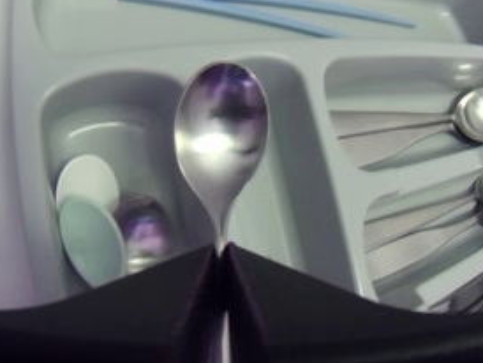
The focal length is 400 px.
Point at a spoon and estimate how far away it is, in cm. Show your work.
Location: (238, 125)
Endpoints: (174, 143), (258, 164)
Span in pixels = √((258 - 174)² + (164 - 143)²) = 87 px
Actual span ≈ 2.4 cm
Depth = focal length × actual span / span in pixels = 400 × 2.4 / 87 = 11.0 cm
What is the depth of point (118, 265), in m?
0.15
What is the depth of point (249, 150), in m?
0.11
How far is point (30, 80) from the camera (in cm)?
13.7
